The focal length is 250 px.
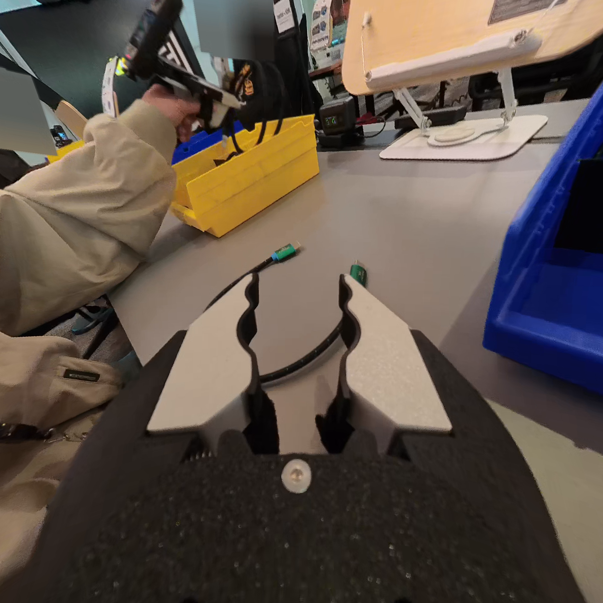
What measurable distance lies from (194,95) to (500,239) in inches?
20.20

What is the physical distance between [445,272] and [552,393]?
4.98 inches

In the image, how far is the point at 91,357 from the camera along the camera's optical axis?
144.8cm

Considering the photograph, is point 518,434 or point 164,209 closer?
point 518,434

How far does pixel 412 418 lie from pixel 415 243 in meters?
0.270

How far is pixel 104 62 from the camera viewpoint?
2700 mm

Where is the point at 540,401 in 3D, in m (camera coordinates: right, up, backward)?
(0.146, -0.061, -0.155)

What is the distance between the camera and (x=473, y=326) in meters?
0.202

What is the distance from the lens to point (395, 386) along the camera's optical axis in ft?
0.235

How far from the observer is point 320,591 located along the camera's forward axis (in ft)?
0.121

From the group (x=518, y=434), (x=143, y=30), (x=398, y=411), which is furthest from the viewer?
(x=143, y=30)

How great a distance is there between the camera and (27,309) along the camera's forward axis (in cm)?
37.0

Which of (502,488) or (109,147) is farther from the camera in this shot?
(109,147)

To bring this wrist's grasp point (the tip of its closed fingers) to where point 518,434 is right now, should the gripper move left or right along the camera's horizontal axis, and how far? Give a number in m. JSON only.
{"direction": "right", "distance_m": 0.127}

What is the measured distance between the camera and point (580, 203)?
19.6 cm

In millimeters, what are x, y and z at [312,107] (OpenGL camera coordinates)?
(45, 799, -1043)

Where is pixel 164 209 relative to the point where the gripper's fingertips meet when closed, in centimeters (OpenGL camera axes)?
(-23.8, 14.5, -28.8)

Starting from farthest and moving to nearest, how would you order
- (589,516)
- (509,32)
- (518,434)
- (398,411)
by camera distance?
(509,32) > (518,434) > (589,516) > (398,411)

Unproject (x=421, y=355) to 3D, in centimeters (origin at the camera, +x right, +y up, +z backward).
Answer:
(3.8, -1.8, -8.1)

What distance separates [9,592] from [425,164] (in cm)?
62.9

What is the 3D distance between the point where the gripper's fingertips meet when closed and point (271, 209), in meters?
0.372

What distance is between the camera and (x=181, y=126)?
1.490 ft

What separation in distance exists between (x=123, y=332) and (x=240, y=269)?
1552mm

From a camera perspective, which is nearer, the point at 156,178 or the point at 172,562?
the point at 172,562

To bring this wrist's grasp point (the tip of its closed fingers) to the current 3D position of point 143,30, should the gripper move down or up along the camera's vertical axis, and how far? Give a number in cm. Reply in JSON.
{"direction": "up", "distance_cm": 37.0}

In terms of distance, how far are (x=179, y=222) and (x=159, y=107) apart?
22.9 centimetres

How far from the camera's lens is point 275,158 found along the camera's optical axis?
18.05 inches
